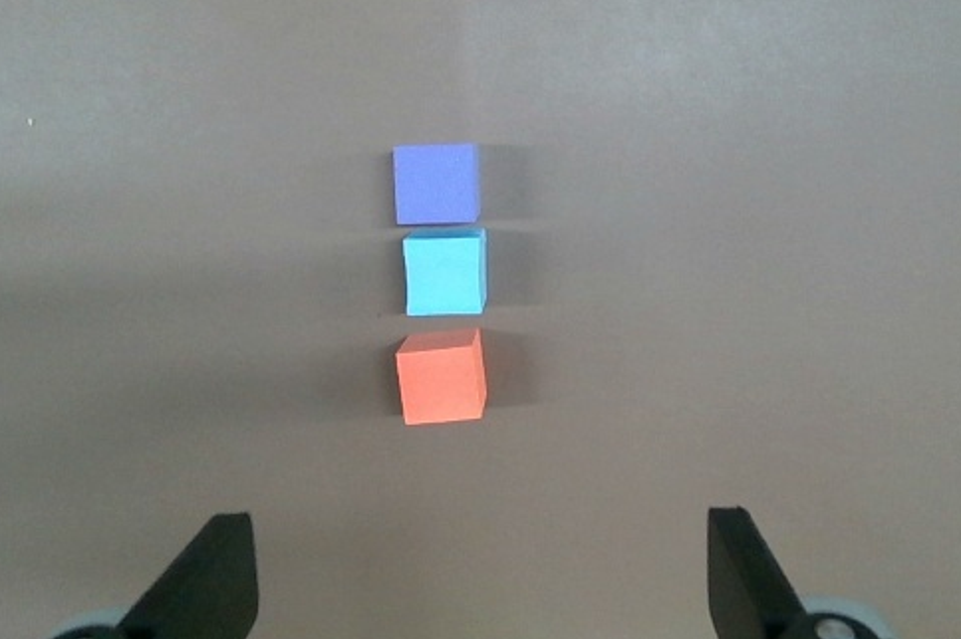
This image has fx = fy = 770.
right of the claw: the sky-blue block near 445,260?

No

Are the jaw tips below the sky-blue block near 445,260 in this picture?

Yes.

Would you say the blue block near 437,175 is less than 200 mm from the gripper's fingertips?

No

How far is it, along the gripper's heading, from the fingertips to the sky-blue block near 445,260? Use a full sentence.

The gripper's remaining advance to be level with the sky-blue block near 445,260 is 43.7 cm.

